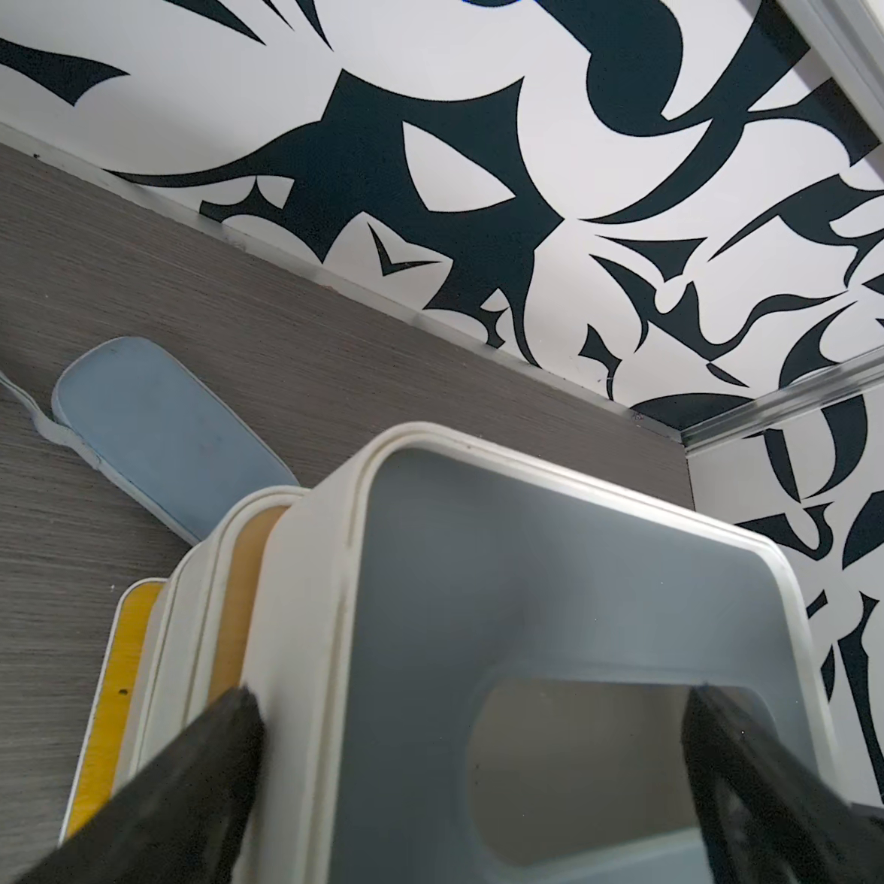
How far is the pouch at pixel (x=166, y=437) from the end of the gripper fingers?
0.329 m
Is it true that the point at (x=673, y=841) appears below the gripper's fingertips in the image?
yes
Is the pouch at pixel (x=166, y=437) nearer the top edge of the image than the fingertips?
yes
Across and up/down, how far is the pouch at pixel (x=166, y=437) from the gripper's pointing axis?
0.205 m left; 0.071 m down
